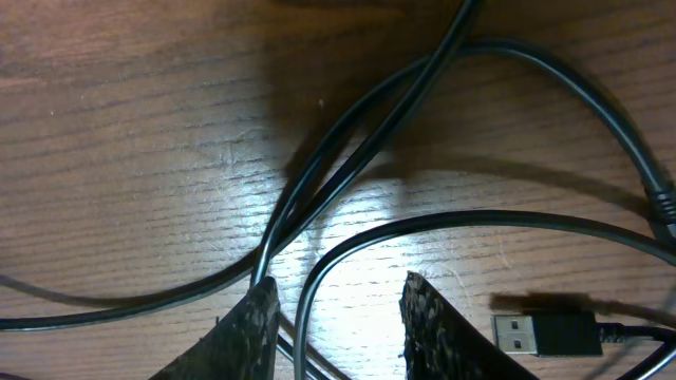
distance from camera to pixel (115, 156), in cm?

about 10.7 cm

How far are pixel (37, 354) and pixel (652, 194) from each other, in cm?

about 23.7 cm

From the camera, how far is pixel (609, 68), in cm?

about 8.9 cm

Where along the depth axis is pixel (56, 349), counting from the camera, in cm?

about 14.5 cm

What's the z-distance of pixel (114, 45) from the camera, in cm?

about 9.4 cm

